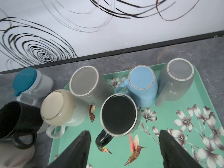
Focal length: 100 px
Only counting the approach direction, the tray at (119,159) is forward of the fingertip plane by 7.9 cm.
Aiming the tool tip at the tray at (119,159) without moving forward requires 1.2 cm left and 19.8 cm down.
